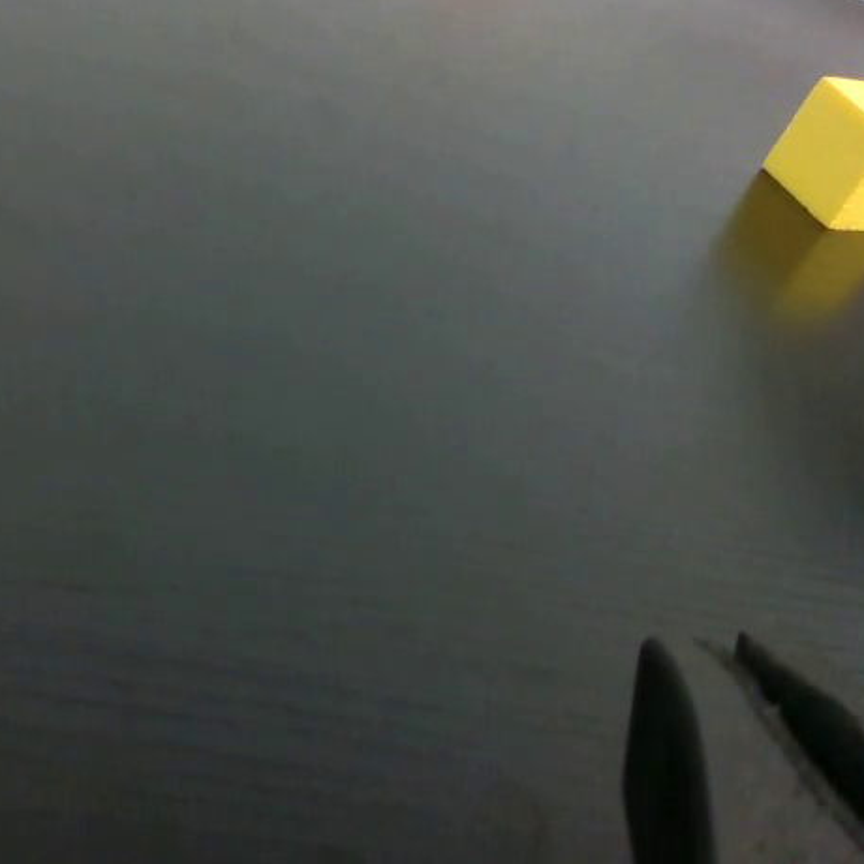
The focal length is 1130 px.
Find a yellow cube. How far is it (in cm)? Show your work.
Position in the image: (836, 153)
Opposite edges: (825, 77), (825, 226)
Size in pixels = 226 - 77 = 149 px
Physical size: about 4.6 cm
Distance = focal length * physical size / size in pixels = 1130 * 4.6 / 149 = 34.9 cm
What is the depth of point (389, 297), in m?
0.27
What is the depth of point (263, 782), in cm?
17.0
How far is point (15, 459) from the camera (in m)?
0.20
